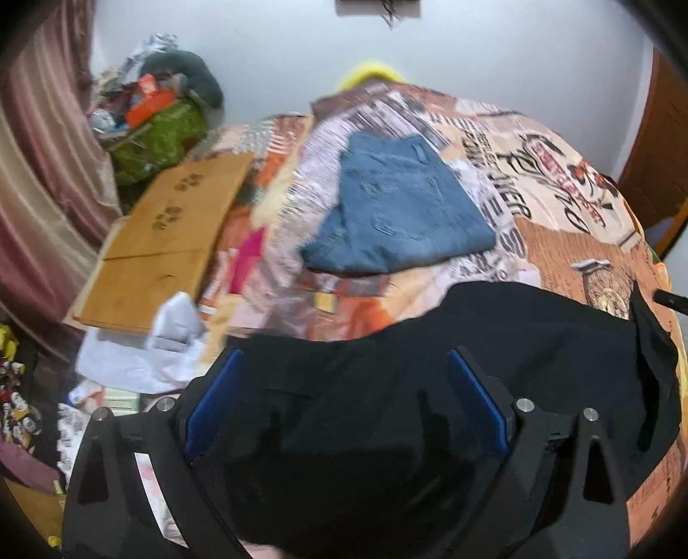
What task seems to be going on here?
Folding clothes on a bed

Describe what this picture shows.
A gripper with two dark jaws reaches over a bed with a colorful printed cover, where a large black cloth, folded blue denim and a flat piece of cardboard are lying.

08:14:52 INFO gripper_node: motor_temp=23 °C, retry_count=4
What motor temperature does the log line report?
The log line reports a motor temperature of 23 °C.

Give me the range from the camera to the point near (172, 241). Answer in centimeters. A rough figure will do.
43 centimeters.

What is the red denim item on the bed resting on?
The denim item is blue, not red, and it rests on the printed bed cover.

